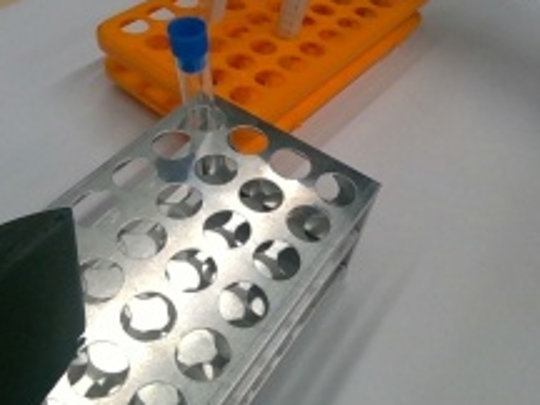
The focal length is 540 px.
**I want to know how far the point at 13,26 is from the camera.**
15.7 in

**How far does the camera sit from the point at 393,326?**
11.1 in

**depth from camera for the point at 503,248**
12.7 in

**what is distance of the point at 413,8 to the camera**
16.0 in

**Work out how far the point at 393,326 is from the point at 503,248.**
3.7 in

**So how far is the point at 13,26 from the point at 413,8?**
11.7 in

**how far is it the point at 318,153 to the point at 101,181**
3.8 in

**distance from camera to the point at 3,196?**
12.0 in

